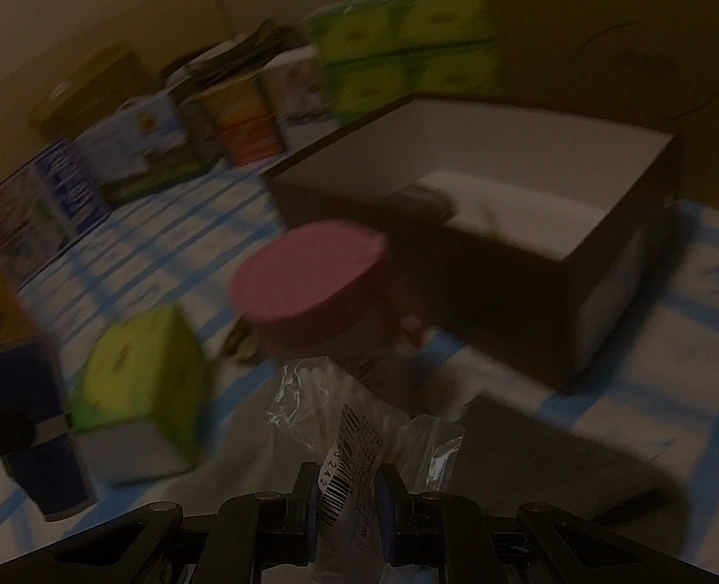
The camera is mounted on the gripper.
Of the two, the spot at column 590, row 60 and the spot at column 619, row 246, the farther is the spot at column 590, row 60.
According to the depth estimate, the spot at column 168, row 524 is 3.0 inches from the camera.
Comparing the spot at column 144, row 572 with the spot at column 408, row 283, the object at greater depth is the spot at column 408, row 283.
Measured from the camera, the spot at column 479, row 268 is 12.0 inches away.
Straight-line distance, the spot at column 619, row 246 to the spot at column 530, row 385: 4.7 inches.
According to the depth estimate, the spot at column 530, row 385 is 13.0 inches from the camera.
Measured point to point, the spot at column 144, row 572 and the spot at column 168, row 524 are 0.6 inches apart.
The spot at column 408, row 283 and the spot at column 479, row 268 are 3.8 inches apart.
